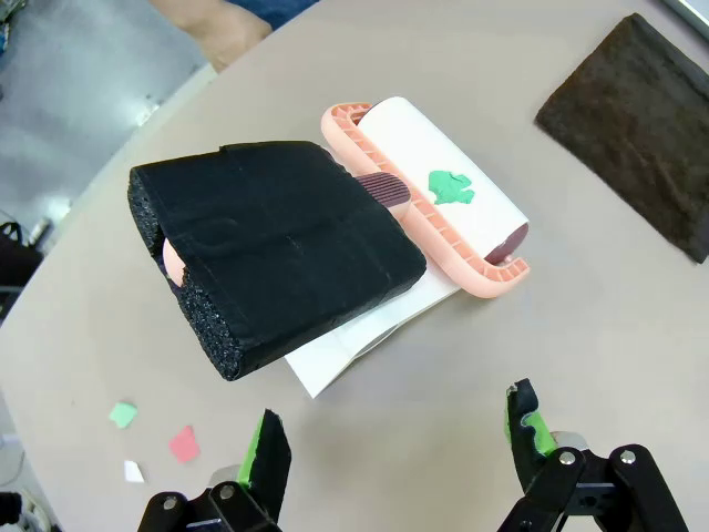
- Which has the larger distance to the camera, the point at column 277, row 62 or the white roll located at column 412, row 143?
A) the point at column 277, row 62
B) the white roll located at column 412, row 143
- A
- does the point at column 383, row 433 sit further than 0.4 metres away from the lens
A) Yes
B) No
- B
